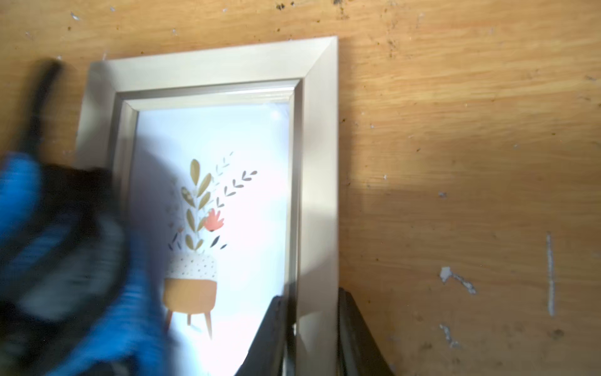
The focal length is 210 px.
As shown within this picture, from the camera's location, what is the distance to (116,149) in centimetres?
11.4

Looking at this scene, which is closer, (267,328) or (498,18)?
(267,328)

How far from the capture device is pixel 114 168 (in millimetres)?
113

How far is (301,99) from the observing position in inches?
3.96

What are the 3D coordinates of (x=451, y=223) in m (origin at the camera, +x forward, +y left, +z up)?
(0.099, -0.071, -0.016)

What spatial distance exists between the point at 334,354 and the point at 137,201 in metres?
0.118

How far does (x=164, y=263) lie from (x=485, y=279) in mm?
154

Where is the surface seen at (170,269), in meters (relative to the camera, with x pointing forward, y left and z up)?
(0.108, 0.067, -0.039)

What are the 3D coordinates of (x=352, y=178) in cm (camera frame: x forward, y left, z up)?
(10.9, -2.7, 0.4)

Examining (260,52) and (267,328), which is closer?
(267,328)

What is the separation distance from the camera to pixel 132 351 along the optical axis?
0.286 ft

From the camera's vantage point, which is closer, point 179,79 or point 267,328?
point 267,328

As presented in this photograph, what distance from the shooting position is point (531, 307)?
90 millimetres

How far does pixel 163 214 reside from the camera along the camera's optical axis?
0.368 ft

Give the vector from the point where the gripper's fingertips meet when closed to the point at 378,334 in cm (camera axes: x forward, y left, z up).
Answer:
(0.3, -3.1, -1.2)

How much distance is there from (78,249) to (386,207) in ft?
0.428

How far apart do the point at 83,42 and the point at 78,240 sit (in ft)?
0.504

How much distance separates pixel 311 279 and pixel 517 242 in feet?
0.307

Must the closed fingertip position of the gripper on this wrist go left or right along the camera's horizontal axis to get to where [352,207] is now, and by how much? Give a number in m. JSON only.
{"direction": "right", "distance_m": 0.021}

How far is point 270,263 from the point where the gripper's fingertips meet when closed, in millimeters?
26

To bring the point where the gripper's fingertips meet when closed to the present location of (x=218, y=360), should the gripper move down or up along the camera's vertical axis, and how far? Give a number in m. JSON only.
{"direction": "down", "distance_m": 0.025}

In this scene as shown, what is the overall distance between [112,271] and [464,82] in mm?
179

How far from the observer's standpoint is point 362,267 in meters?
0.102

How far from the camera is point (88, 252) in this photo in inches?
3.21

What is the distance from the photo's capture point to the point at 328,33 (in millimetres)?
122
